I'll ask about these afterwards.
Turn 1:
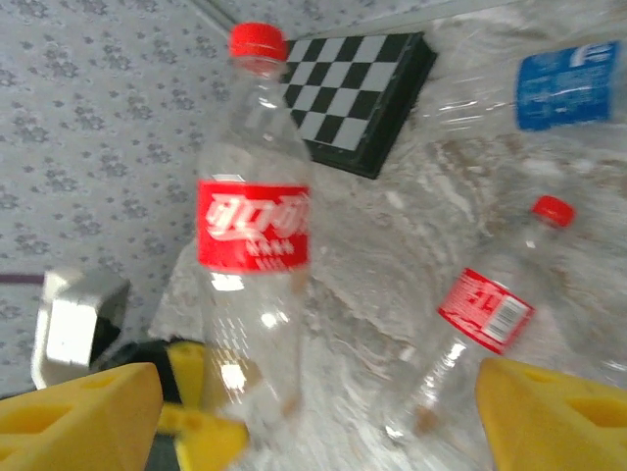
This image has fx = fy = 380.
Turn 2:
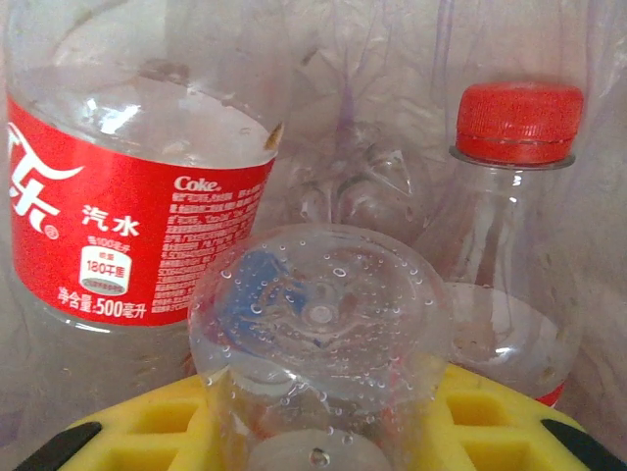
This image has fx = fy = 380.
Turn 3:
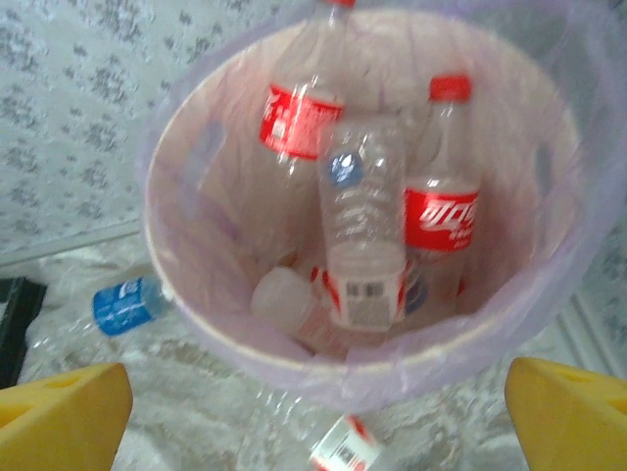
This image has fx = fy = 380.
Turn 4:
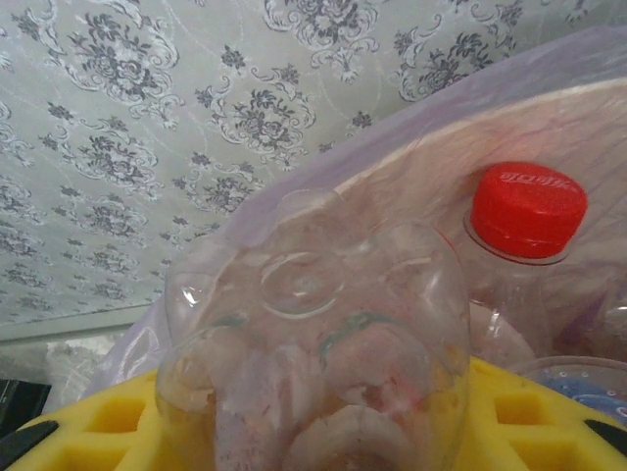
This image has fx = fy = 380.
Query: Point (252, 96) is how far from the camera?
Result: 22.6 cm
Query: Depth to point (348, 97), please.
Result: 22.9 cm
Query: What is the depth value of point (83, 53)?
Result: 19.8 cm
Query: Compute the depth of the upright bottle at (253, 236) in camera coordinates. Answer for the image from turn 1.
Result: 19.3 cm
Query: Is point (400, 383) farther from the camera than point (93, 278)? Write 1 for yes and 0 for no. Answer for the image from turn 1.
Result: 1
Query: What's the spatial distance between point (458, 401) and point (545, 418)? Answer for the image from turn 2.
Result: 1.4 cm
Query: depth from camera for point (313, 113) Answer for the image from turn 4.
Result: 23.8 cm
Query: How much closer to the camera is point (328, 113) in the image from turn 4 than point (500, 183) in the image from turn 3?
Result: 6.2 cm
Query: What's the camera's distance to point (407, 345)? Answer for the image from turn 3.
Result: 17.8 cm
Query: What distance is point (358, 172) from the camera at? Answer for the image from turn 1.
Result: 48.4 cm
